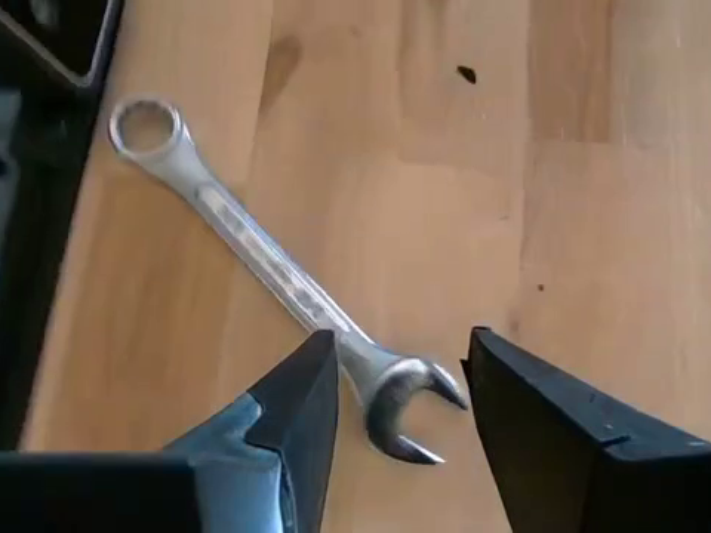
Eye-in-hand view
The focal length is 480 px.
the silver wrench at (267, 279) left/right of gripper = left
